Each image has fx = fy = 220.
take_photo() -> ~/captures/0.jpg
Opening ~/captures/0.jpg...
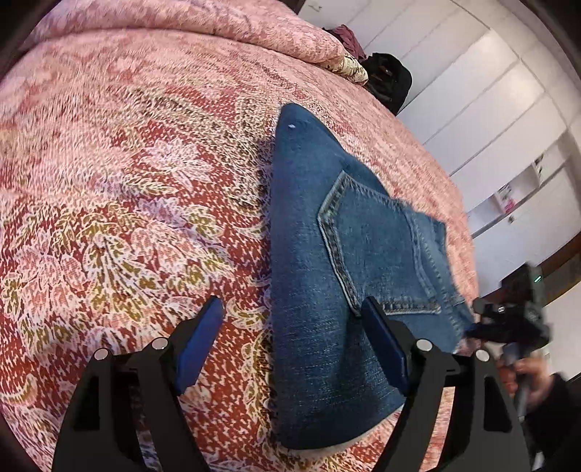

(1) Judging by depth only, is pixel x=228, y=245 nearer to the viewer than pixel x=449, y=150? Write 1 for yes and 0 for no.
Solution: 1
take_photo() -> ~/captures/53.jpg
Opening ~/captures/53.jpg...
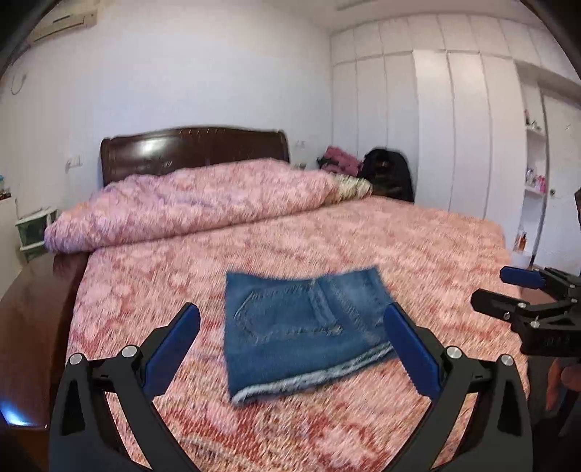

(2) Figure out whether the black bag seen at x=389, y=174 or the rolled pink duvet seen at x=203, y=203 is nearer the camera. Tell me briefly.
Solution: It's the rolled pink duvet.
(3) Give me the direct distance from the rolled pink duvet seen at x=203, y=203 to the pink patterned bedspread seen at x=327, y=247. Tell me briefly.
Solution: About 51.4 cm, straight-line.
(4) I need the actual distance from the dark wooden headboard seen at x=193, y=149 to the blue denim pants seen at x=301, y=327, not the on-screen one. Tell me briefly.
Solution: approx 180.3 cm
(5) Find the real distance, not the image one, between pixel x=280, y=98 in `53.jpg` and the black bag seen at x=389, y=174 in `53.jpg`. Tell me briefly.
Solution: approx 142.9 cm
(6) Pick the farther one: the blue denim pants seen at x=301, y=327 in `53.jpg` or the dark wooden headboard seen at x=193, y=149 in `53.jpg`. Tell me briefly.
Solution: The dark wooden headboard is farther.
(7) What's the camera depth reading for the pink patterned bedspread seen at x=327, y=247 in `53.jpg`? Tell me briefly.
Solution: It's roughly 65.2 cm from the lens.
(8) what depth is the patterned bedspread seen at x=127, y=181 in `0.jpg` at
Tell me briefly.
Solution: 10.7 cm or so.
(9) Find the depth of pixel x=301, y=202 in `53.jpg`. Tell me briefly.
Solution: I'd estimate 105.4 cm.
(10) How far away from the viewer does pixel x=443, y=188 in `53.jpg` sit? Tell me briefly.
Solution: I'd estimate 185.1 cm.
